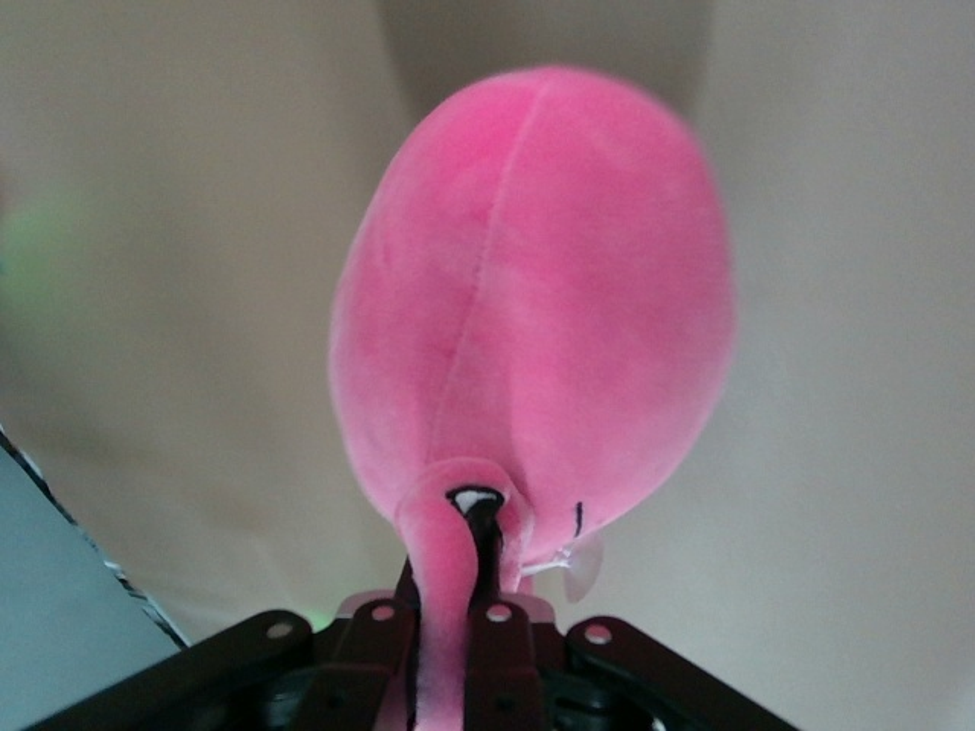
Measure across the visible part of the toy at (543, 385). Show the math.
Physical size ≈ 12.9 cm
Edge pixels: (343, 437), (732, 337)
Size in the image = √((732 - 343)² + (437 - 337)²) = 402 px
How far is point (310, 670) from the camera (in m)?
0.11
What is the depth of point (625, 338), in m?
0.17
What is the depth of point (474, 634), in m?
0.11
